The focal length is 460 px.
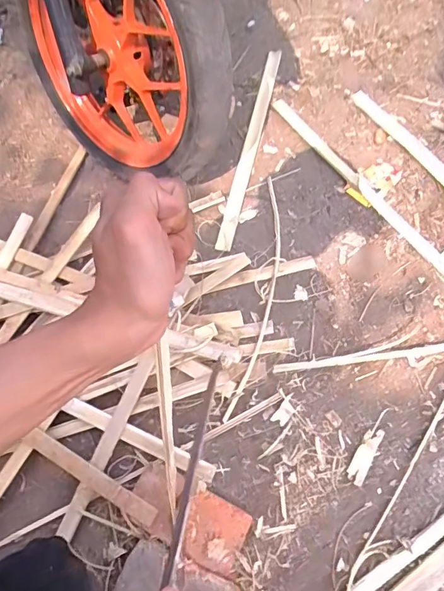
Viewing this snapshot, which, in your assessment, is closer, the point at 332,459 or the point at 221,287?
the point at 332,459

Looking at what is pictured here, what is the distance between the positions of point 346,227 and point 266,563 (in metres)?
0.61

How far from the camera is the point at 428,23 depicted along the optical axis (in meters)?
1.24

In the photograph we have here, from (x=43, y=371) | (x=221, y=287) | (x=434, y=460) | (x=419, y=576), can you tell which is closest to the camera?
(x=43, y=371)

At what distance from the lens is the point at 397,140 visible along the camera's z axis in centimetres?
103.0

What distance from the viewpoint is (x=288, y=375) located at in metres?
0.78

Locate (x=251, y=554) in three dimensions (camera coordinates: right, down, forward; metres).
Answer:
(0.044, 0.380, 0.670)

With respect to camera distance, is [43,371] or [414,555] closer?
[43,371]

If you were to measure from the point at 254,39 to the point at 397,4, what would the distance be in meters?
0.42

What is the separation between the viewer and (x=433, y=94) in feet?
3.57

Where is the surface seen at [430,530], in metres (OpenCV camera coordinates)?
(0.305, 0.344, 0.671)

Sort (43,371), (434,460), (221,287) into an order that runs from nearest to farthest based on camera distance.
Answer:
(43,371)
(434,460)
(221,287)

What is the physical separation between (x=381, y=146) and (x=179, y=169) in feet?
1.60

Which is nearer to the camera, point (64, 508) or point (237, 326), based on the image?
point (64, 508)

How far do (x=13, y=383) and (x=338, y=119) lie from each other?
1012 millimetres

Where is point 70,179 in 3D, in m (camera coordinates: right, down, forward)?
(-0.333, -0.255, 1.004)

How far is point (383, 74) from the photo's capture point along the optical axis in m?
1.13

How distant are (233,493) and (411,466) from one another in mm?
281

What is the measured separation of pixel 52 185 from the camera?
3.252ft

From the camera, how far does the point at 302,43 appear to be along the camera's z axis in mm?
1220

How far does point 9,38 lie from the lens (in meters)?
1.34

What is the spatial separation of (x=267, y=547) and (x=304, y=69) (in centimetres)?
107.2

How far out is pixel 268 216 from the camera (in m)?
0.93
